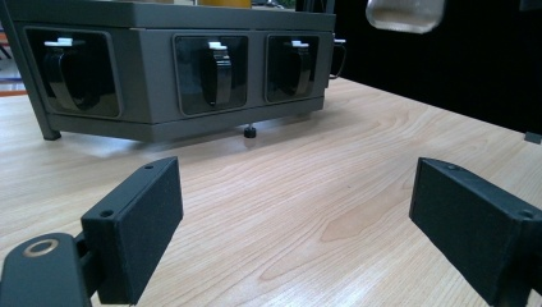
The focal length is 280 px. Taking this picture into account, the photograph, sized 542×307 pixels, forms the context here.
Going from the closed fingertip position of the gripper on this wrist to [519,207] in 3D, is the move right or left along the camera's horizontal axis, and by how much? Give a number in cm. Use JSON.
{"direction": "right", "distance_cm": 5.0}

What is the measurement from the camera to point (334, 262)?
0.599 ft

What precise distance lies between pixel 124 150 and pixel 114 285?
25.9 centimetres

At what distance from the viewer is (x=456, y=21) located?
3.293 ft

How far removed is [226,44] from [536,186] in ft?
1.179

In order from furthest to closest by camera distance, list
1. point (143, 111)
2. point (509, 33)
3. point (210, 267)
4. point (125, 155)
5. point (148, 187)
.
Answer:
point (509, 33), point (125, 155), point (143, 111), point (210, 267), point (148, 187)

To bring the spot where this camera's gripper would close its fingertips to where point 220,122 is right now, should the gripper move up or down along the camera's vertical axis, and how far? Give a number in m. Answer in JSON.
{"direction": "up", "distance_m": 0.043}

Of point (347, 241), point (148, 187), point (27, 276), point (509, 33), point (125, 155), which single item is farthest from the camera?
point (509, 33)

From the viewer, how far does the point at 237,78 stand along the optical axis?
30.0cm

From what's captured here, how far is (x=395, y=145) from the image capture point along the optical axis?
1.199 feet

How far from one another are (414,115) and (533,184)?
0.215m

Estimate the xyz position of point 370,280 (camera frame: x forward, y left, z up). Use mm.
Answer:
(172, -62, -79)

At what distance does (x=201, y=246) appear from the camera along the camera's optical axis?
0.187m

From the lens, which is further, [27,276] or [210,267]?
[210,267]

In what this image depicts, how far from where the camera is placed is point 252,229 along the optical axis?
0.205 metres

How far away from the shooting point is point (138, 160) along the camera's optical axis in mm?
280

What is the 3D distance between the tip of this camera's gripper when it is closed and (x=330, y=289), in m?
0.093

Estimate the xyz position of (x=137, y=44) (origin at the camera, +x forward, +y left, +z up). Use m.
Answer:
(0.236, 0.114, 0.094)

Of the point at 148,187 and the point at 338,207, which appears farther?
the point at 338,207

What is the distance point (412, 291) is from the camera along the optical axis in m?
0.168

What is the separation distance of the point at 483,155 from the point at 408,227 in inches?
8.78

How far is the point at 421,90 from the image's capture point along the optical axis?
1144 mm

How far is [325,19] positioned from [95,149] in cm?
30.5

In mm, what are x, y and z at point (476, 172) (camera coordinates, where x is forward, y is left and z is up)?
(316, -235, -21)

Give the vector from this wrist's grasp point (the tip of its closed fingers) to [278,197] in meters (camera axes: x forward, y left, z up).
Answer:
(0.129, 0.003, -0.031)

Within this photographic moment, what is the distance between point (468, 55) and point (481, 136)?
762 mm

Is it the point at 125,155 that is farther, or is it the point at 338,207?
the point at 125,155
